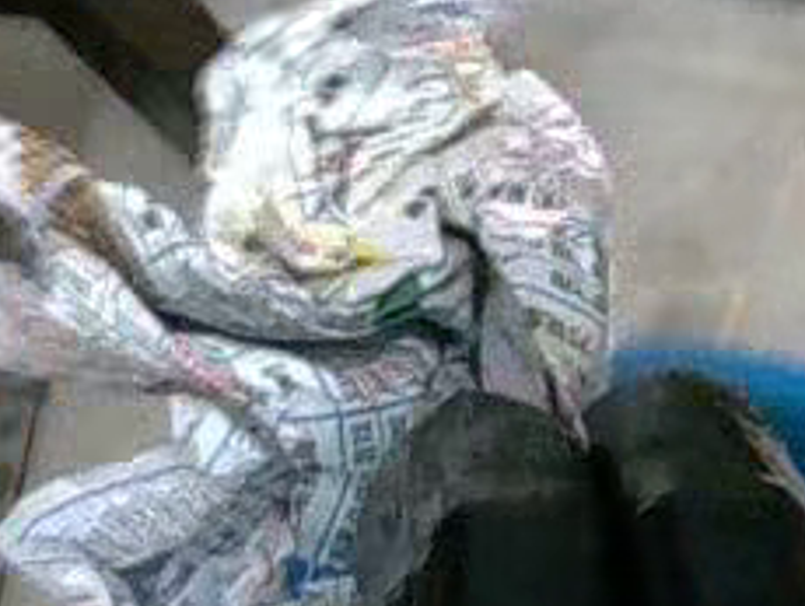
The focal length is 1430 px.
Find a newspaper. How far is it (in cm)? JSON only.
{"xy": [393, 253], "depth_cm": 11.0}
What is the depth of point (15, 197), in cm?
11.8
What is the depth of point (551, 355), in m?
0.103
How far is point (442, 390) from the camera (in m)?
0.113
